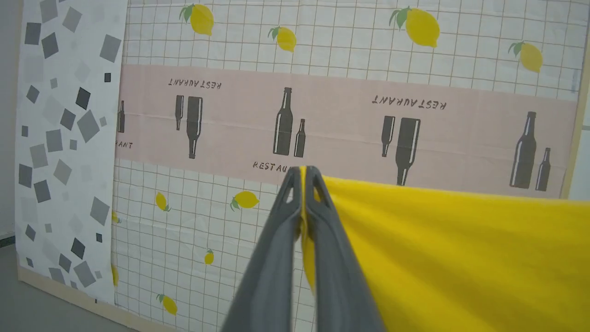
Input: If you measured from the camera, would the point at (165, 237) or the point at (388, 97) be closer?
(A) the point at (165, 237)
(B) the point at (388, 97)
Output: (B)
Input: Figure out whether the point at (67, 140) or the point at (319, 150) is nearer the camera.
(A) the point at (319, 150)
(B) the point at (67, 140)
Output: (A)
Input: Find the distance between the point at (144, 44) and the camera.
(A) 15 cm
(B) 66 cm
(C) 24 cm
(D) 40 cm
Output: (B)
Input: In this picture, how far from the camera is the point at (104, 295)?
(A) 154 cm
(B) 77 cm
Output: (B)
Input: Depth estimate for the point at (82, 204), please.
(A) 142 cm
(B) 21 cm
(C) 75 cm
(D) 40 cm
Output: (C)
